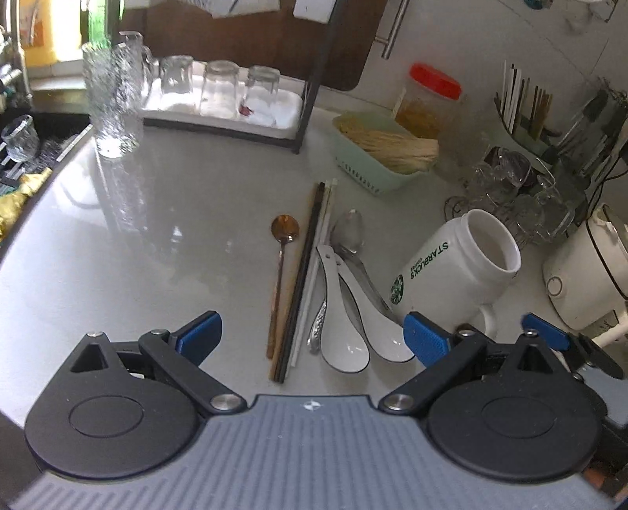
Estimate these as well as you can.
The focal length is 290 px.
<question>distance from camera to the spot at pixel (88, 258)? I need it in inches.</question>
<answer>around 9.3 inches</answer>
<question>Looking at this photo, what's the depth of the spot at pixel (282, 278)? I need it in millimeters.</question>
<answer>around 290 millimeters</answer>
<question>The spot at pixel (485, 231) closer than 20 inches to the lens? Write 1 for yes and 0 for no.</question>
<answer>1</answer>
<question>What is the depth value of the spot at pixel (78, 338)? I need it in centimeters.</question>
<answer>around 19.2 centimeters</answer>
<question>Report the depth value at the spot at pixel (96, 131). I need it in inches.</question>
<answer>around 11.3 inches</answer>
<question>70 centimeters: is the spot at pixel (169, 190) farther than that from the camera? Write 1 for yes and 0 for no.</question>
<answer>0</answer>
